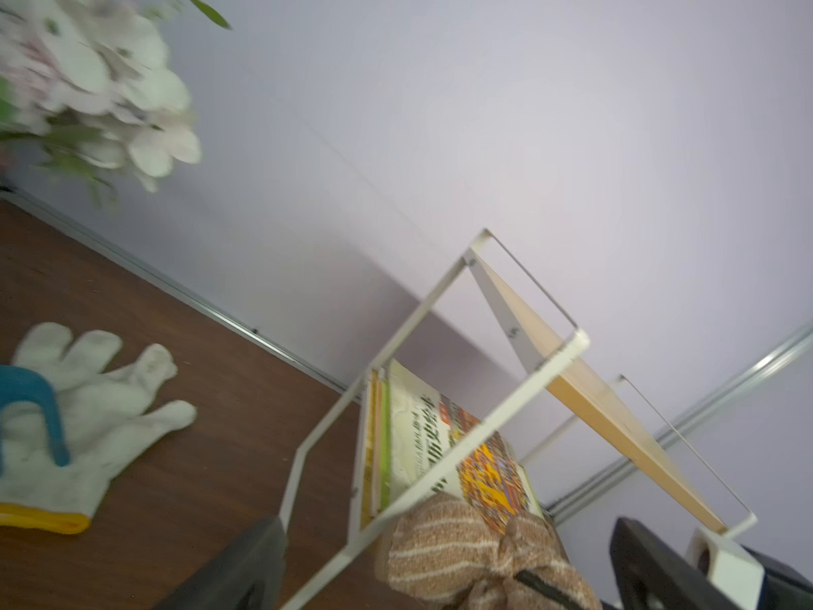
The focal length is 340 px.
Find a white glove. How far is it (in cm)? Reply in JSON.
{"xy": [48, 496], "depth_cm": 25.8}
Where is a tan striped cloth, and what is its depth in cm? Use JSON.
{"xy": [451, 562], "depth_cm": 20.5}
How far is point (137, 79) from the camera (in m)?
0.17
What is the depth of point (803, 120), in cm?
54.0
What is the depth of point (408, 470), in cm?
28.7
